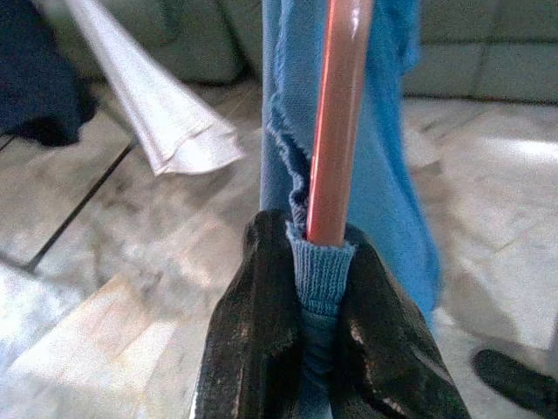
**Question:** Identify whichever of the spot at (452, 345) and the spot at (287, 67) lies farther from the camera.
**Answer:** spot at (452, 345)

**Question:** Find the distance between the spot at (104, 240) and the camera. Use metres. Just the number.
**Answer:** 1.043

**Question:** what depth is the spot at (96, 231) at
Use metres. Just the number.
**Answer:** 1.073

**Question:** What depth would a depth sensor at the camera report for the spot at (445, 189)? Use metres. Just the number.
**Answer:** 0.899

**Question:** Please tell me the depth of the spot at (268, 13) as seen from the camera. Use metres. Just the number.
**Answer:** 0.122

**Question:** Depth estimate for the spot at (425, 132), please. Use metres. Just the number.
**Answer:** 1.021

